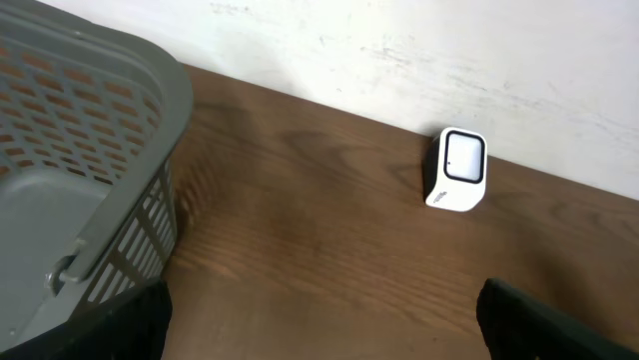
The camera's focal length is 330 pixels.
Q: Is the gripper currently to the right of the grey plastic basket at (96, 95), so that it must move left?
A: Yes
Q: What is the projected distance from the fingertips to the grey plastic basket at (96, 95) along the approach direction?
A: 247 millimeters
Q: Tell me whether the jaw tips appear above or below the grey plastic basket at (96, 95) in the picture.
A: Below
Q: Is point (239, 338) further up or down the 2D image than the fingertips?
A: Down
